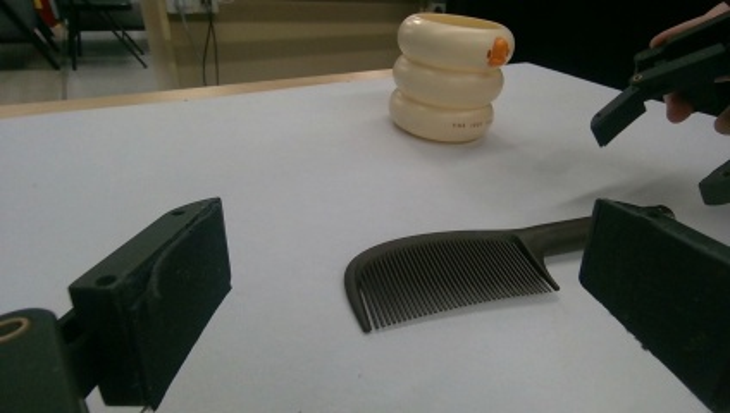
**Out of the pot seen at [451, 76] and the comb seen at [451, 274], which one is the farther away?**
pot

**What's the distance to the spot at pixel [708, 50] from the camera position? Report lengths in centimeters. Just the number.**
23.5

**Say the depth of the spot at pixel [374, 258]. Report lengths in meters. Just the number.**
0.202

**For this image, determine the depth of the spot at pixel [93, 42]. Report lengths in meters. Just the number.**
3.173

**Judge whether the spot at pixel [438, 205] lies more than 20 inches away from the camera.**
No

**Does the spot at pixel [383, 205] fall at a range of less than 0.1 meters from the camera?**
No

